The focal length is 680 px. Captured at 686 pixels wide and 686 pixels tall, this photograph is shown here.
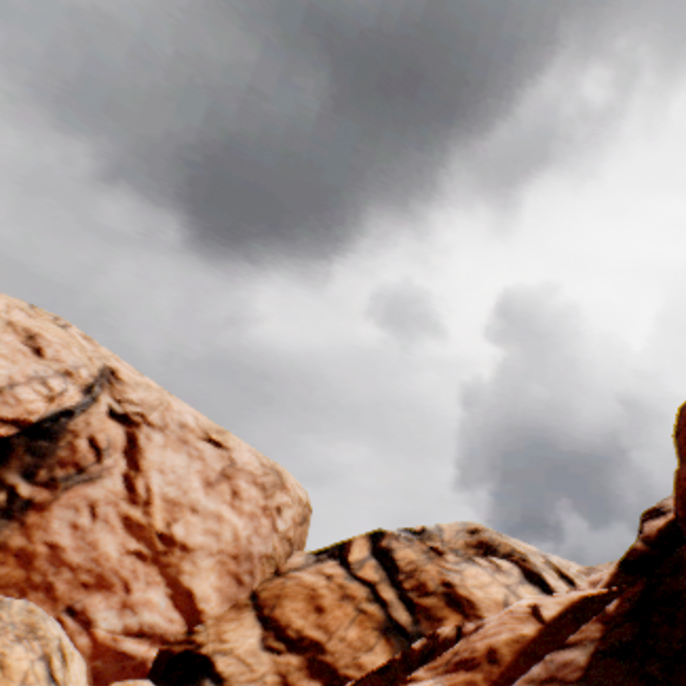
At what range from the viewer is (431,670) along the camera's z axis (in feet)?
46.8

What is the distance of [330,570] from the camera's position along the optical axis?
1491 inches

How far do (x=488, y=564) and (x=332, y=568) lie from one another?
8820 mm

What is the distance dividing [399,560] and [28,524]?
18623mm

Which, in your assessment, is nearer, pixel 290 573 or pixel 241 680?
pixel 241 680

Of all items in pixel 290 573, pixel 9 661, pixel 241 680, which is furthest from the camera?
pixel 290 573

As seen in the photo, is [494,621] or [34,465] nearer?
[494,621]

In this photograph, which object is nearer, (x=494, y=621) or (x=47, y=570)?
(x=494, y=621)

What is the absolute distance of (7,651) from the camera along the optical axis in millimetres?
20345

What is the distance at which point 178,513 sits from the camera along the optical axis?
3622 cm

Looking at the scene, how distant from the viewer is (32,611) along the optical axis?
22926 millimetres

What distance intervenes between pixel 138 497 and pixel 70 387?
6.45 m

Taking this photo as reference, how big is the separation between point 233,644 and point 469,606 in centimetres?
1162

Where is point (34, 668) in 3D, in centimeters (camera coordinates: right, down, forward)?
(-888, 952, 2073)

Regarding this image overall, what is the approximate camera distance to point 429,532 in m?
45.9

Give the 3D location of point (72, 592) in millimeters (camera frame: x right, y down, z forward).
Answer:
(-12057, 11325, 31983)

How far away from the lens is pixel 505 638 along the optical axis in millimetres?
13998

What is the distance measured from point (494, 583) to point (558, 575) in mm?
8018

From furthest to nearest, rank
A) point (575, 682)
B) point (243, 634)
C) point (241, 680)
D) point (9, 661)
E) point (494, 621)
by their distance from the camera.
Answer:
point (243, 634) > point (241, 680) > point (9, 661) > point (494, 621) > point (575, 682)

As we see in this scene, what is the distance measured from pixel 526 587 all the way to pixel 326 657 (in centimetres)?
1193

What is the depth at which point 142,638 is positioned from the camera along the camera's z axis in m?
32.6

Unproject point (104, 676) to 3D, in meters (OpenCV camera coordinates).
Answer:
(-10.38, 14.81, 31.14)

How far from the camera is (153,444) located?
37318 millimetres
